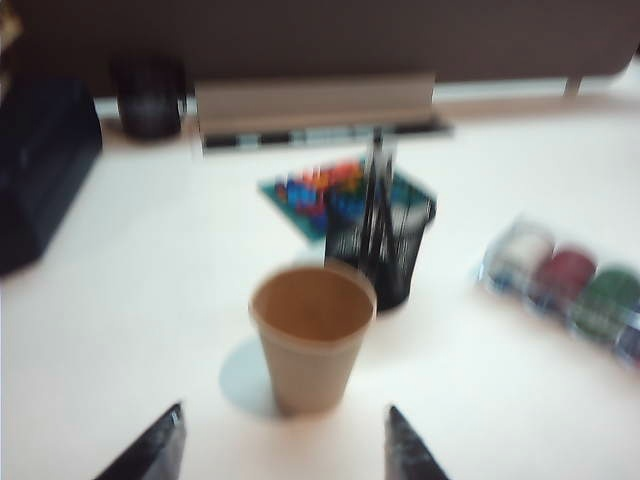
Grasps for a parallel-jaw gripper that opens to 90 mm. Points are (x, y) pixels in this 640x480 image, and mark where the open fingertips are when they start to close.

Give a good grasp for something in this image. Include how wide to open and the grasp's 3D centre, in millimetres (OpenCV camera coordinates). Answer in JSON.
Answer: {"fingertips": [[241, 330], [381, 337]], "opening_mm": 90, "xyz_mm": [-11, 60, 292]}

